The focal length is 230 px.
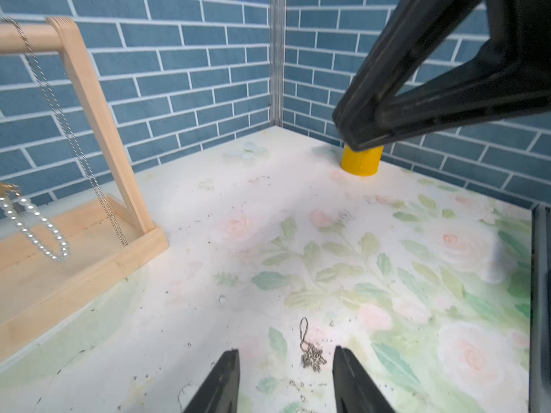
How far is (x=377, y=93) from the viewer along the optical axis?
3.07 inches

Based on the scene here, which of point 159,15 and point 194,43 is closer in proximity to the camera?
point 159,15

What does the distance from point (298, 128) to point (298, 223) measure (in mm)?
490

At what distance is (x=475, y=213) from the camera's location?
1.415 ft

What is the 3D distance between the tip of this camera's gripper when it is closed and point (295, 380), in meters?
0.16

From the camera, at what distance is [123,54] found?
0.49 meters

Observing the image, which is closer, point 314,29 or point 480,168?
point 480,168

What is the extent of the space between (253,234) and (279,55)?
1.965ft

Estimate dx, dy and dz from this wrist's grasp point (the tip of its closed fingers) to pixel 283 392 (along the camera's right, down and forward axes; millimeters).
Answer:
(3, 108, 116)

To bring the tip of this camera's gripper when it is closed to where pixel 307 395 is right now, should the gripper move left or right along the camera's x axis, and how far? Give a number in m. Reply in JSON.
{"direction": "right", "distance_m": 0.026}

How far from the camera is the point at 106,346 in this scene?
24.4cm

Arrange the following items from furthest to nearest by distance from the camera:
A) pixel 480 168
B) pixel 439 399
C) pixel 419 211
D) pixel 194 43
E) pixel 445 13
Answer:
pixel 194 43 > pixel 480 168 > pixel 419 211 > pixel 439 399 > pixel 445 13

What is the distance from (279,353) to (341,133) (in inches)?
8.87

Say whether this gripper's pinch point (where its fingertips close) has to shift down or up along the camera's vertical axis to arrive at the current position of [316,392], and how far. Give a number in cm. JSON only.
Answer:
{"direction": "down", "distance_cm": 10.9}

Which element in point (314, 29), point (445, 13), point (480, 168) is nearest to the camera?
point (445, 13)

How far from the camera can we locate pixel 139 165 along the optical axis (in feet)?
1.89

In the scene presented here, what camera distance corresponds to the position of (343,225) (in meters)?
0.40

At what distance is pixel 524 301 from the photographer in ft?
0.93

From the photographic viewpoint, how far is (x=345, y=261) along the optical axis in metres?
0.33

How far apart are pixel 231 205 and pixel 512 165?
0.58m

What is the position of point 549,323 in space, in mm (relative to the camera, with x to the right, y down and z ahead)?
(332, 132, 257)

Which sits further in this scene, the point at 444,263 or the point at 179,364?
the point at 444,263

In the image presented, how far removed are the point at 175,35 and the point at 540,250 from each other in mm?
792

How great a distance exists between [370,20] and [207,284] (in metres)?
0.64

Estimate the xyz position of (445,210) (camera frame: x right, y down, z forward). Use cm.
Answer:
(33.3, 0.9, 43.7)

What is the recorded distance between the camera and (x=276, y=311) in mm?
272

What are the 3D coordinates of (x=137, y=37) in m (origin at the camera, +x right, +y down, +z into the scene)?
(-0.272, -0.313, 0.493)
